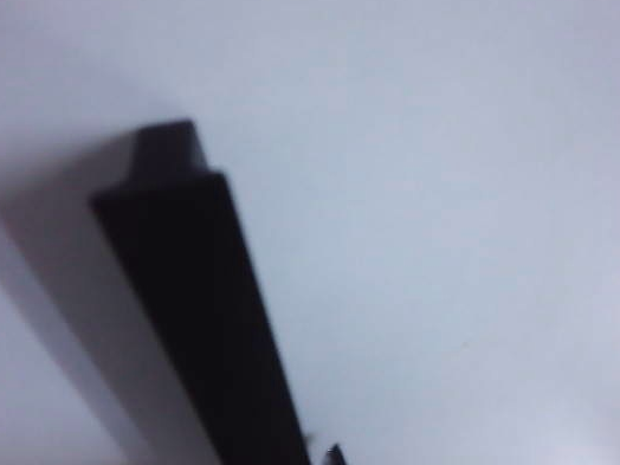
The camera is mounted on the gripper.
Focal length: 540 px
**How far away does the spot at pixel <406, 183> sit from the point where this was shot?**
It's about 8.1 centimeters away.

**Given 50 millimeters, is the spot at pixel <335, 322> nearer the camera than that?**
nope

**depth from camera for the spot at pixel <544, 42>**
It's roughly 7.3 centimeters from the lens.

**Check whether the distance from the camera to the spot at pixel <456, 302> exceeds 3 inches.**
yep

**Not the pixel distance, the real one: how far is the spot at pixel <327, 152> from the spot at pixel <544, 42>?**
approx 3.3 centimeters

